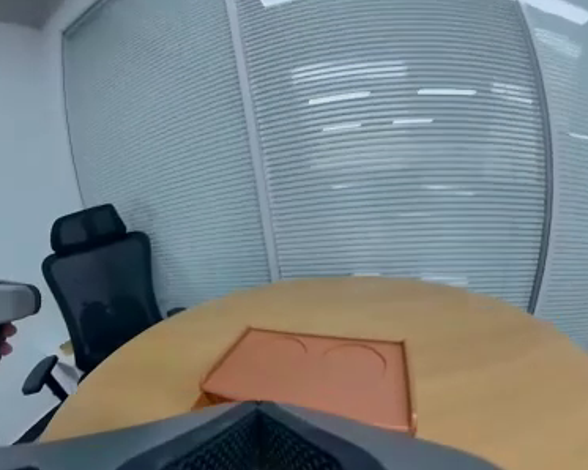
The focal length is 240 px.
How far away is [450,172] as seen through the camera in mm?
761

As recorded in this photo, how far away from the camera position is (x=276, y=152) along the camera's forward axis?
86.9 cm

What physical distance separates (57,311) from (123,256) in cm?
59.7

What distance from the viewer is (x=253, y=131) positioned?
34.23 inches

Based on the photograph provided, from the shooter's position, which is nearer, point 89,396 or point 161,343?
point 89,396

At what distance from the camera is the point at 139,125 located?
961 millimetres

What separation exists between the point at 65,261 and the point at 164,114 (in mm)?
781

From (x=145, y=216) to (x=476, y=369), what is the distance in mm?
1303

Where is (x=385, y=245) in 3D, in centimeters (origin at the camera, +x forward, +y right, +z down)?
(85.0, 32.9, 3.0)

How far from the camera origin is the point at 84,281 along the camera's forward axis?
81.1cm

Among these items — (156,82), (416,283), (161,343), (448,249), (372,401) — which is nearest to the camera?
(372,401)

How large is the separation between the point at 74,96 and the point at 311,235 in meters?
1.539

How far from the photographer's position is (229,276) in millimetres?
1026

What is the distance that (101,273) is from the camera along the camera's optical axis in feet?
2.829

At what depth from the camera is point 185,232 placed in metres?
1.026

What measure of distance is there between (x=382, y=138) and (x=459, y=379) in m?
0.734

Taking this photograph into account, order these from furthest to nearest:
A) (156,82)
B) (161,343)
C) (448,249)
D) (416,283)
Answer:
(156,82) > (448,249) > (416,283) > (161,343)

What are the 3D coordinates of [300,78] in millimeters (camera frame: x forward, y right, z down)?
(801, 31, -552)

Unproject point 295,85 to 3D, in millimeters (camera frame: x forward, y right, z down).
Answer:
(811, 14, -526)

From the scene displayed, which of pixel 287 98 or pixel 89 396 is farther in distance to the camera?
pixel 287 98

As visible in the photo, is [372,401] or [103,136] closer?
[372,401]

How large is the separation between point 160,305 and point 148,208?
0.533 m

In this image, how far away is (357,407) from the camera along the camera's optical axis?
0.655 feet
